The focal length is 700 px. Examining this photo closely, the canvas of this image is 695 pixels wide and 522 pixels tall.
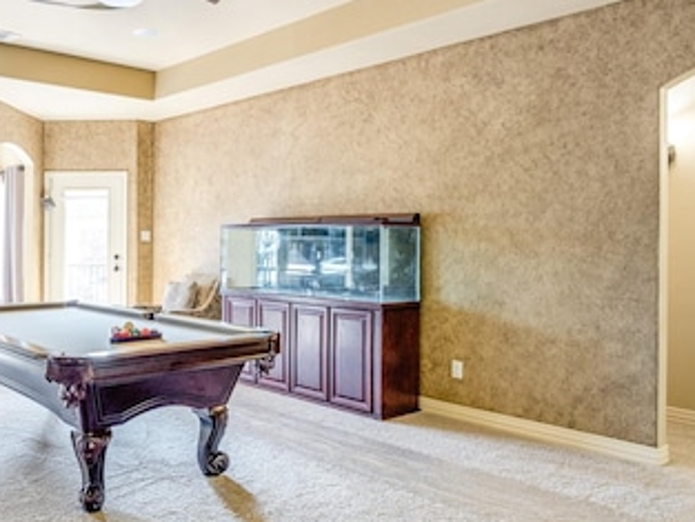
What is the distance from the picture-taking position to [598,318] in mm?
4578

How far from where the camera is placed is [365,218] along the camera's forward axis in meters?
5.46

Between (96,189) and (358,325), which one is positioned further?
(96,189)

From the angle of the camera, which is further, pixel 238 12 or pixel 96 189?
pixel 96 189

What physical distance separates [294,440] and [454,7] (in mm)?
2830

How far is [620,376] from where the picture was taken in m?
4.50

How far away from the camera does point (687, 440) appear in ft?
16.2

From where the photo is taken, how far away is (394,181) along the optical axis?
5.57 metres

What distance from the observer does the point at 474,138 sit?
5116 millimetres

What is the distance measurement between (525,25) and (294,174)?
2.27 m

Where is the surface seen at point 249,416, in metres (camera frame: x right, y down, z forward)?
(-0.71, 1.10, 4.90)

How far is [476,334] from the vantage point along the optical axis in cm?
513

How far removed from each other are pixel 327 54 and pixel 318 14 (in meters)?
0.29

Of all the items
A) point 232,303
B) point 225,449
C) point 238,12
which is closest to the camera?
point 225,449

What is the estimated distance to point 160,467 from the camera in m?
3.69

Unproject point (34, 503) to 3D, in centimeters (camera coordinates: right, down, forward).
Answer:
(-147, 114, 306)

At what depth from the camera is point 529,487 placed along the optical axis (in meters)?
3.79

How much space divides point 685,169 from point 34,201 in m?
6.11

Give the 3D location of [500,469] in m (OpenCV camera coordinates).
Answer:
(0.80, 1.15, 4.06)

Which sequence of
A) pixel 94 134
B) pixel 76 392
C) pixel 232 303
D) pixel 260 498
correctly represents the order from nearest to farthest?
pixel 76 392
pixel 260 498
pixel 232 303
pixel 94 134

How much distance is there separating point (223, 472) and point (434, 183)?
107 inches

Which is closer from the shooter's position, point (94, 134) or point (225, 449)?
point (225, 449)

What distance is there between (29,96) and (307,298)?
3.41 meters
